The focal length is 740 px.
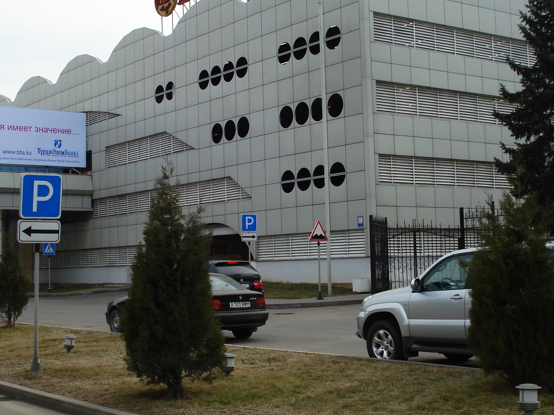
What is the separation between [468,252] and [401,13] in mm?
25347

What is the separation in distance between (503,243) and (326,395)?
262 cm

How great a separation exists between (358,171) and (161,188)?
24.3 meters

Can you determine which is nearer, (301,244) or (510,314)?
(510,314)

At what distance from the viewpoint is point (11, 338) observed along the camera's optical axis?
15.9m

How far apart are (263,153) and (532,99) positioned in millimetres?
13406

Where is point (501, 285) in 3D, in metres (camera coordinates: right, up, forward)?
(2.38, -0.82, 7.99)

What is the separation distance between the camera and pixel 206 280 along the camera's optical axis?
8495mm

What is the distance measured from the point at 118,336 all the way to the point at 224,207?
24.7 meters

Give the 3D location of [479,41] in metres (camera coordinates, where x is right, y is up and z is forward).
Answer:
(9.93, 8.14, 36.28)

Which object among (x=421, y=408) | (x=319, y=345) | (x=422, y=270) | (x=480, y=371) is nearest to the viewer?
(x=421, y=408)

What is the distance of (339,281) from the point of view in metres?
33.4

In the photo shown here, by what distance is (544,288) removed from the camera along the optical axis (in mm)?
7851

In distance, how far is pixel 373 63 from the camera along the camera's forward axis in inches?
1271

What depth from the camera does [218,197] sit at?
40503 mm

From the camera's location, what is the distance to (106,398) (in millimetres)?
8902

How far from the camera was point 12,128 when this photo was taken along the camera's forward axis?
46850 mm

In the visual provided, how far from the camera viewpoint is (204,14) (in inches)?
1616

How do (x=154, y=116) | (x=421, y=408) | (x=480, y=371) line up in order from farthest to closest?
(x=154, y=116) → (x=480, y=371) → (x=421, y=408)

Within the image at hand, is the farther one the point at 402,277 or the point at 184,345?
the point at 402,277

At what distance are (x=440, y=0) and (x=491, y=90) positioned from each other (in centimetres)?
515

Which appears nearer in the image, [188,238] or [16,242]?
[188,238]

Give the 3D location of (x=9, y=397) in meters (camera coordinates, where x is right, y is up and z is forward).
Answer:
(-3.58, -2.55, 9.84)
